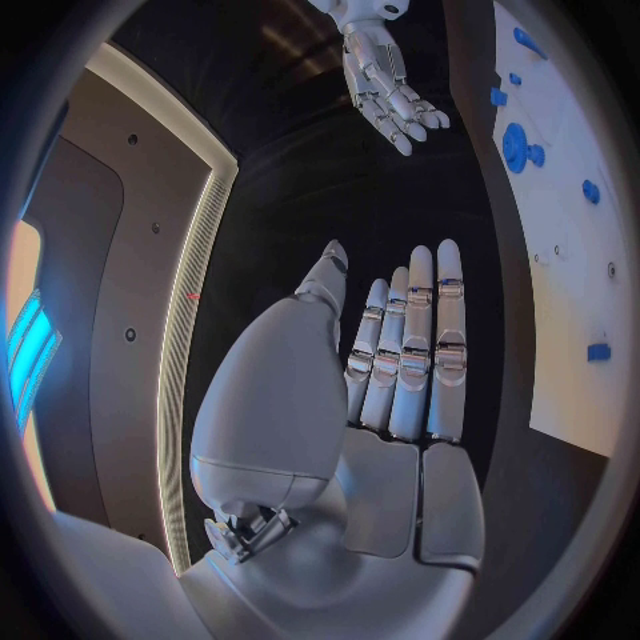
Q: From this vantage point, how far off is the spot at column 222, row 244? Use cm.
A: 112.9
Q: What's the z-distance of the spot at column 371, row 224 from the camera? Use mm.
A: 639
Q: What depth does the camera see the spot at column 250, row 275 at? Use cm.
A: 96.2
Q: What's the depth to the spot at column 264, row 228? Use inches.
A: 38.6
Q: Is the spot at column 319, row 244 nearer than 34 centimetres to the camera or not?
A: No.
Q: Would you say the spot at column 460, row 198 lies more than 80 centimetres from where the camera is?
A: No.
